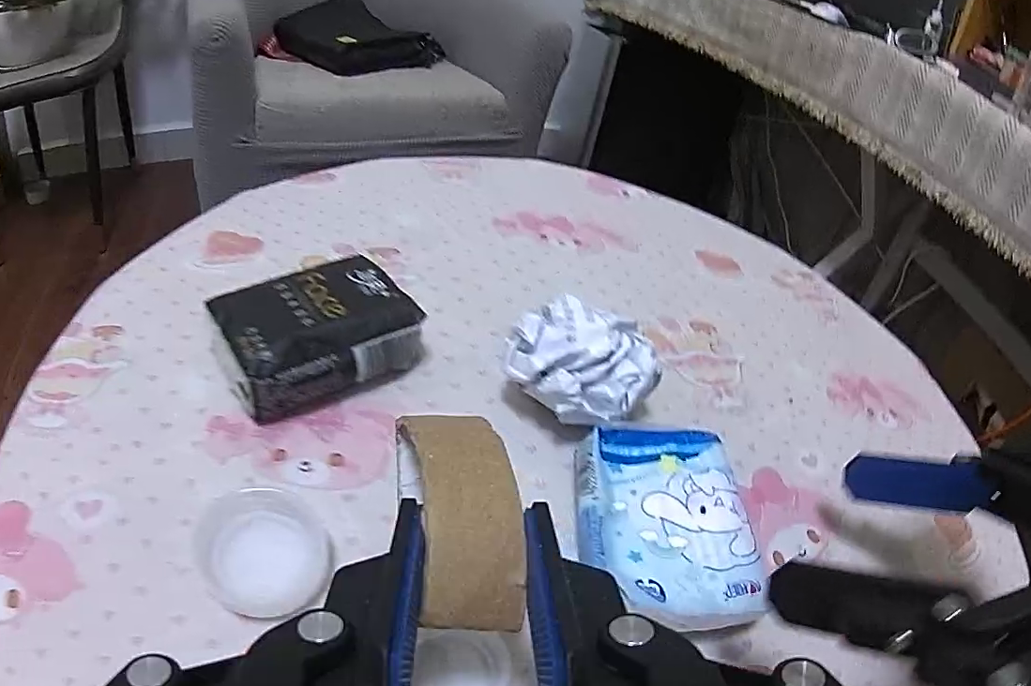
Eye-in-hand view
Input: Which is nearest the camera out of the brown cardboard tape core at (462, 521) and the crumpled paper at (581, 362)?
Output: The brown cardboard tape core is nearer.
